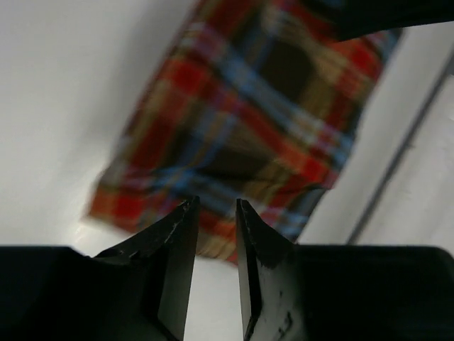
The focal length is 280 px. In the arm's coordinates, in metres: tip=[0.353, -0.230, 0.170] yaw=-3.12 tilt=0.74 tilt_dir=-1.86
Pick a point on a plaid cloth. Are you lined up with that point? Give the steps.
Plaid cloth: at (248, 113)
Spot straight below the gripper: (194, 175)
Offset right in the image ~ 0.043 m
Offset up in the image ~ 0.049 m
Image right, in the arm's axes = (cos(yaw), sin(yaw)) = (cos(-3.12), sin(-3.12)) = (-1.000, -0.022)
Image up, in the arm's axes = (-sin(yaw), cos(yaw)) = (0.022, -1.000)
Move = offset right * image right + offset up * image up = 0.043 * (-1.000, -0.022) + 0.049 * (0.022, -1.000) = (-0.042, -0.050) m
New position = tip + move = (0.353, -0.230) + (-0.042, -0.050) = (0.311, -0.280) m
Distance to move = sqrt((-0.042)**2 + (-0.050)**2) = 0.065 m
Lined up (within 0.02 m)? 0.065 >= 0.02, so no
